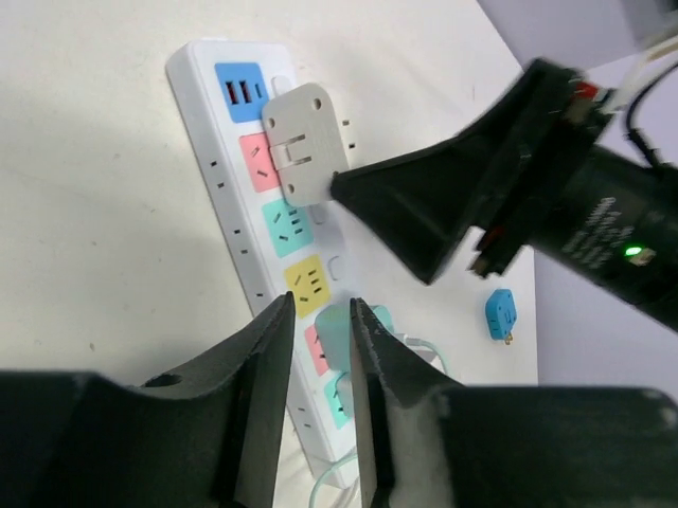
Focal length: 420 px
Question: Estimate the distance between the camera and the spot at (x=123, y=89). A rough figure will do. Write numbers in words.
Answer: twenty-two centimetres

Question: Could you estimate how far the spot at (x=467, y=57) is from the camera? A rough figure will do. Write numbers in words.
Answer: fifty-eight centimetres

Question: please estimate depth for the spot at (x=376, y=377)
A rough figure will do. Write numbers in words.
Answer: eight centimetres

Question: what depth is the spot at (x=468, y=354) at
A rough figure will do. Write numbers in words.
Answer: fifty centimetres

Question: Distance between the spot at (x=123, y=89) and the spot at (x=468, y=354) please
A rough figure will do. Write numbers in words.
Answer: forty-five centimetres

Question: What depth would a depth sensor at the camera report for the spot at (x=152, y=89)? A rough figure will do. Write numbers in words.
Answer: twenty-three centimetres

